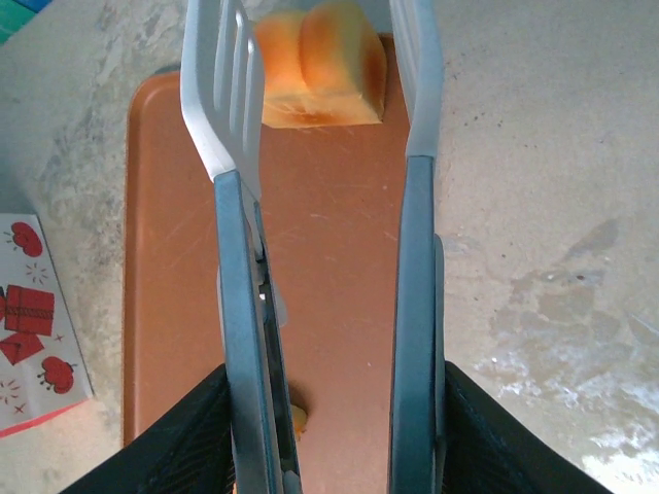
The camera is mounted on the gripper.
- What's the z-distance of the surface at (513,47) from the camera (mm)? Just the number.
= 243
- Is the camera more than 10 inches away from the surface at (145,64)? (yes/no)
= yes
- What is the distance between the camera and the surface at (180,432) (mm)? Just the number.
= 63
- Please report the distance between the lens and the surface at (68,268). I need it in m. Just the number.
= 0.422
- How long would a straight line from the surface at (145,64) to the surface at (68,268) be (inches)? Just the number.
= 8.8
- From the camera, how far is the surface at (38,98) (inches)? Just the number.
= 17.4
